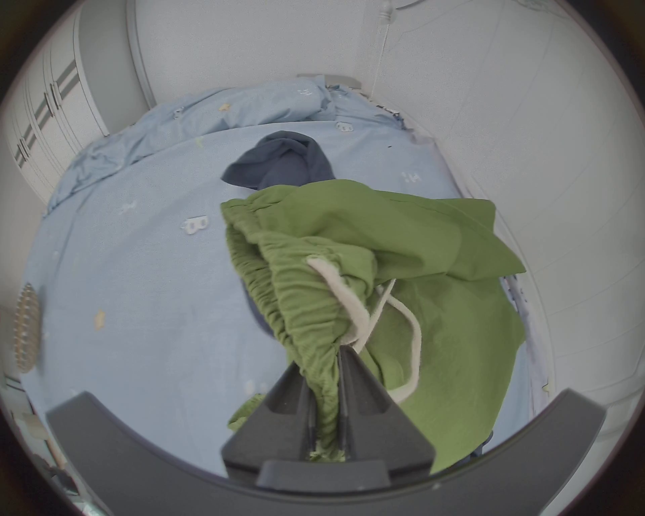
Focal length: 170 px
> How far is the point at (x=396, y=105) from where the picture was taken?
Approximately 49.9 cm
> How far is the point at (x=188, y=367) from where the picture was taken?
Approximately 14.7 cm
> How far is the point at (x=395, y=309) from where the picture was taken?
Approximately 13.8 cm
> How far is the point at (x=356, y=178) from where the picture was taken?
Approximately 29.8 cm
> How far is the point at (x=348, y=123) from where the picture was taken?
Approximately 41.1 cm
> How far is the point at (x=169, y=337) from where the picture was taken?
Approximately 15.8 cm
